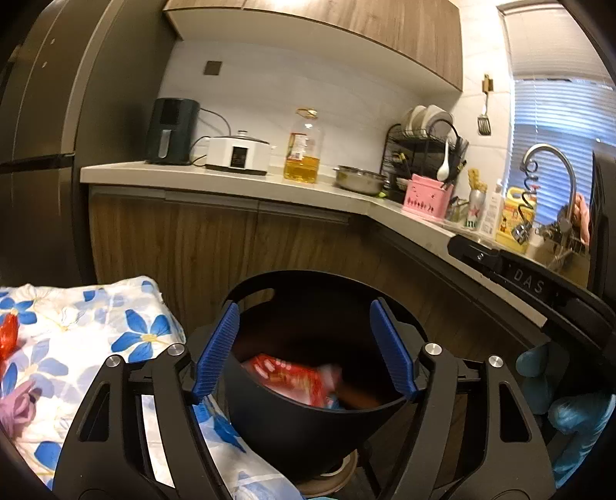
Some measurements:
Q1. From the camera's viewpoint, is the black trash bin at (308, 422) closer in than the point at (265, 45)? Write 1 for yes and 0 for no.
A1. 1

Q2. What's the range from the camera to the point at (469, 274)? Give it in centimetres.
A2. 32.9

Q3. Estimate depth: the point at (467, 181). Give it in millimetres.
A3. 902

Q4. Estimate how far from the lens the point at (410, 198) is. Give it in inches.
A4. 29.1

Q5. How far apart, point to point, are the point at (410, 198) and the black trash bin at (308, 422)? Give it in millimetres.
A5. 763

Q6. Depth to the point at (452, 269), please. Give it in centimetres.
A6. 40.2

